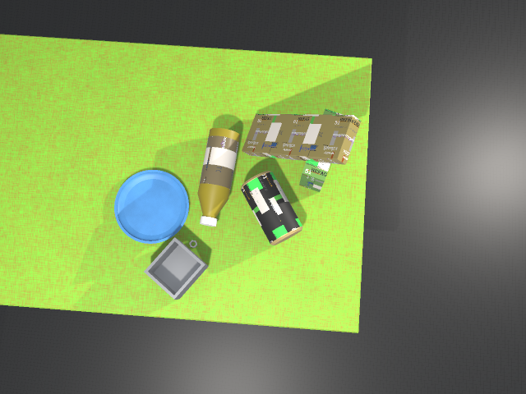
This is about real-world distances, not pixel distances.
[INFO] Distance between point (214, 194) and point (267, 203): 0.097 m
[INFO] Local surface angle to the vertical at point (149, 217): 90 degrees
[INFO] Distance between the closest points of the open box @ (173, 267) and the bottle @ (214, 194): 0.047 m
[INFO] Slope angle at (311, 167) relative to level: 0 degrees
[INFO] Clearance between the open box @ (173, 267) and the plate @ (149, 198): 0.012 m
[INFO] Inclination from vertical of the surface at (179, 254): 90 degrees
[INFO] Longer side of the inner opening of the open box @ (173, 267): 0.070 m
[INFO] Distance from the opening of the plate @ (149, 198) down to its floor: 0.008 m
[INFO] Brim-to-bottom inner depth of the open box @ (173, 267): 0.052 m
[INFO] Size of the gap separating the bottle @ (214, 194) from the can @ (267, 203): 0.019 m
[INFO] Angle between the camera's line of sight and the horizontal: 80 degrees
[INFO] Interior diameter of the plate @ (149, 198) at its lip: 0.129 m
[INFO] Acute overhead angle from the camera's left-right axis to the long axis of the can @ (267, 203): 62 degrees
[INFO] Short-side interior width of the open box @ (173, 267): 0.062 m
